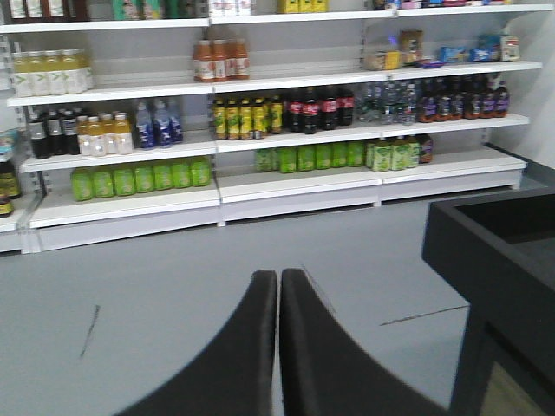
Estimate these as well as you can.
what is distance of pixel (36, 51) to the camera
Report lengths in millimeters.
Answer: 1898 mm
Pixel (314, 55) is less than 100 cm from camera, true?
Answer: no
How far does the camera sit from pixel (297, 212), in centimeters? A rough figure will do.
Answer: 227 cm
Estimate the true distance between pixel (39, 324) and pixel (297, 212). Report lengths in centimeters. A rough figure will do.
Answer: 125 cm
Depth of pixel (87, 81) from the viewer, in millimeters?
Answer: 2018 mm
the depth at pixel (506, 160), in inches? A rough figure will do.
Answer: 102 in
